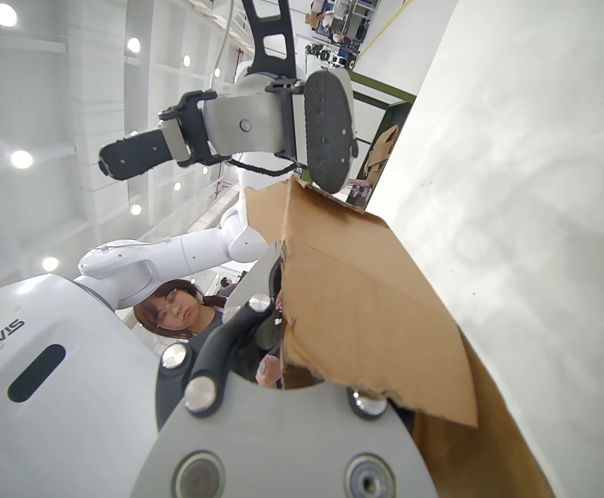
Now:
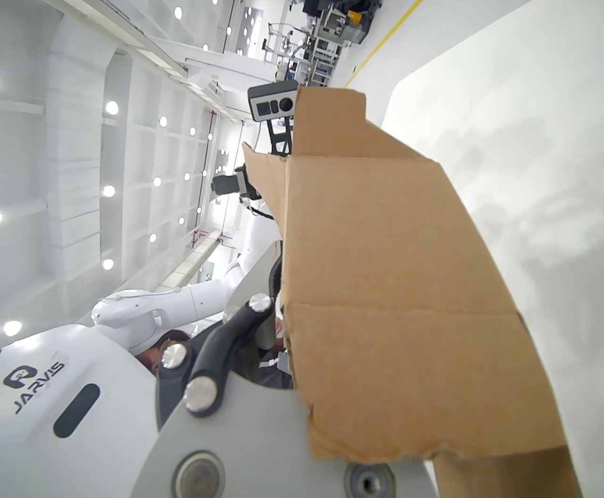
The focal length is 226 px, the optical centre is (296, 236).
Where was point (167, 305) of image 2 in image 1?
[155, 257]
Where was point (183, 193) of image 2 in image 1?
hidden
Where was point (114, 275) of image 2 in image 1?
[143, 221]
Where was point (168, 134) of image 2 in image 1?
[191, 75]
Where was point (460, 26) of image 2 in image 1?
out of view
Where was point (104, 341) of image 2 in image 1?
[81, 296]
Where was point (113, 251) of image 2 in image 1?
[140, 197]
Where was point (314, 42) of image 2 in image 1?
out of view
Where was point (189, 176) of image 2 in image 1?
hidden
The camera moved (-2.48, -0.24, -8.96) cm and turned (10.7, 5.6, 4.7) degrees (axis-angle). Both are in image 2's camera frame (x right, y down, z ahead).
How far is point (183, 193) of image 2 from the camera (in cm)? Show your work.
In image 1: hidden, so can't triangulate
Depth by eye ≈ 669.1 cm
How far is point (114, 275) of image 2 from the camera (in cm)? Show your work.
In image 1: (143, 221)
Lens distortion: too large to triangulate
Depth by eye ≈ 498.2 cm
